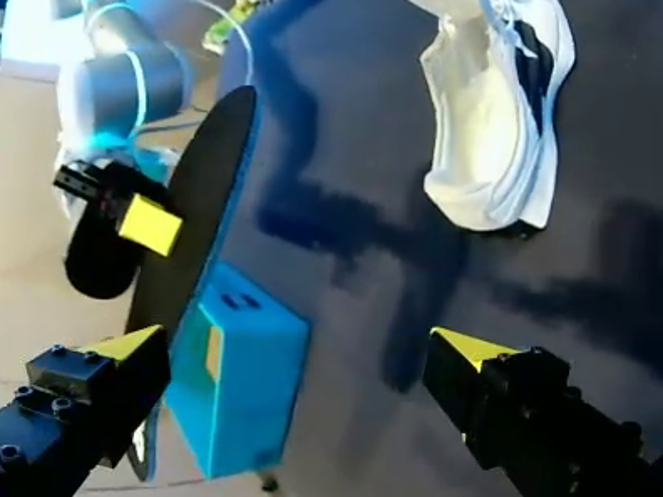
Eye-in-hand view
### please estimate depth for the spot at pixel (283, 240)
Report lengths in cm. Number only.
59

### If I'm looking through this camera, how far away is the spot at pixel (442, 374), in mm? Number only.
104

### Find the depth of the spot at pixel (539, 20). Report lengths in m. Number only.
0.22

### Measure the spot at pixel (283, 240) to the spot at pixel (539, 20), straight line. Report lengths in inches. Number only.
19

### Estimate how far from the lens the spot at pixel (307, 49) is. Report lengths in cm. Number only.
58

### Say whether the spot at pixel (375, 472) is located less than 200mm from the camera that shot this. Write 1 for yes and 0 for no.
0

